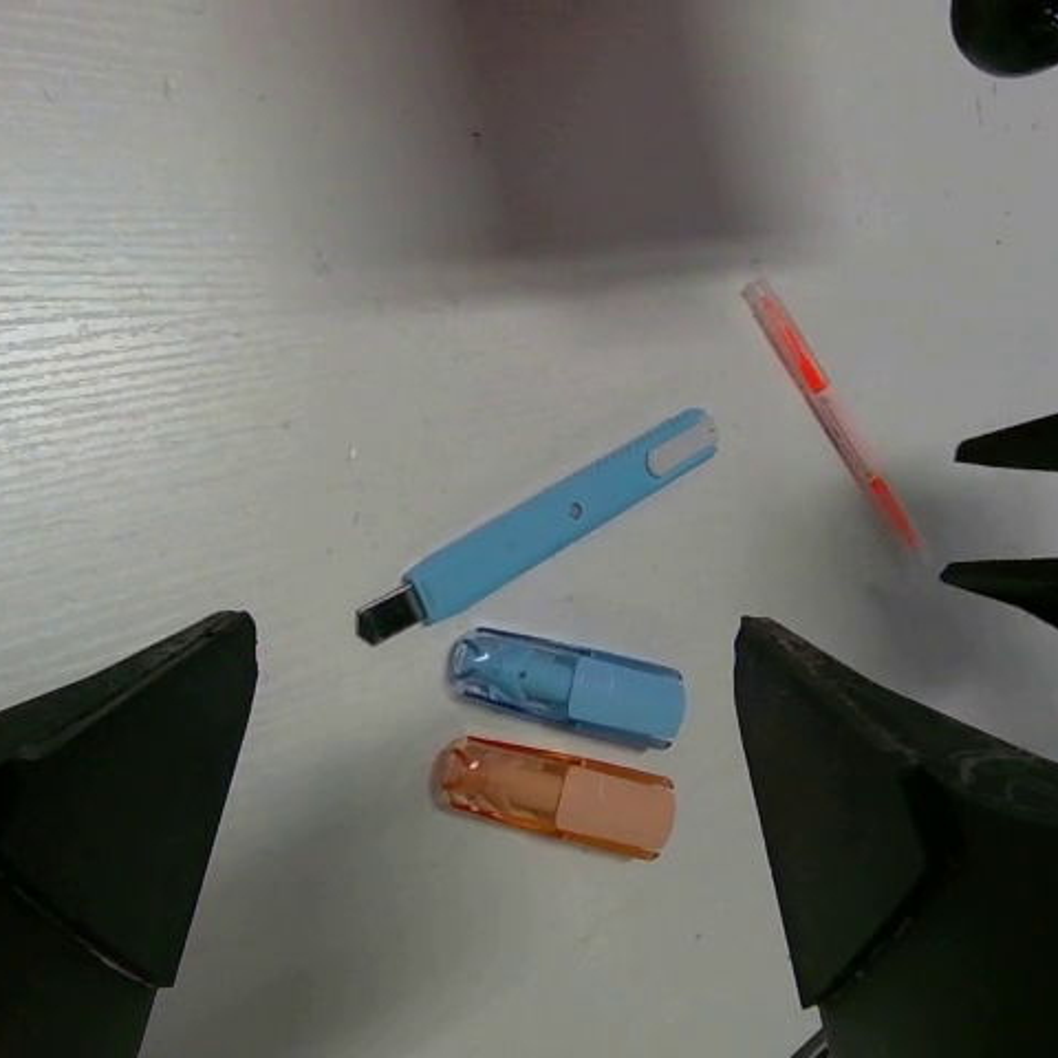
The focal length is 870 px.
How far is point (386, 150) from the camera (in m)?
0.242
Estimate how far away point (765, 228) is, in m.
0.338
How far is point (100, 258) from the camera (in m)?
0.198
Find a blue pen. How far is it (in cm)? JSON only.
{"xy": [543, 525], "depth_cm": 25.9}
